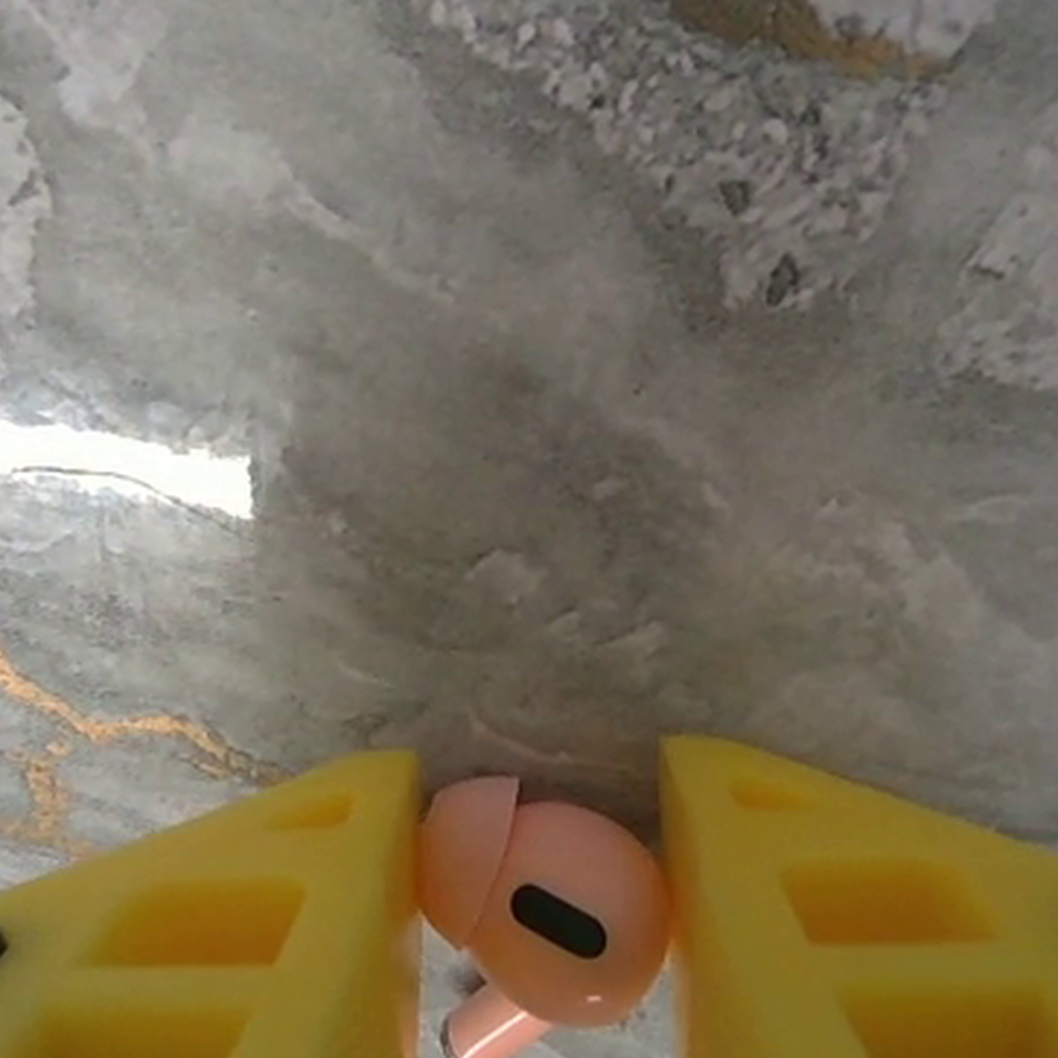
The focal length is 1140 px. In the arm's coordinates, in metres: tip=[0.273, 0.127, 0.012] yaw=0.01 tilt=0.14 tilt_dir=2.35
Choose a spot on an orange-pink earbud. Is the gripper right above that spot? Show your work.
Orange-pink earbud: pixel (546, 893)
Going straight down, the gripper lands at: (541, 799)
Gap right in the picture: about 0.001 m
Gap up in the picture: about -0.001 m
Picture right, in the arm's axes = (cos(yaw), sin(yaw)) = (cos(0.01), sin(0.01)) = (1.000, 0.010)
Picture up, in the arm's axes = (-sin(yaw), cos(yaw)) = (-0.010, 1.000)
Move = gap right * picture right + gap up * picture up = 0.001 * (1.000, 0.010) + (-0.001) * (-0.010, 1.000) = (0.001, -0.001) m
Goal = tip + move = (0.273, 0.127) + (0.001, -0.001) = (0.274, 0.126) m
Distance to move = sqrt(0.001^2 + (-0.001)^2) = 0.001 m
Lined up (within 0.02 m)? 0.001 < 0.02, so yes
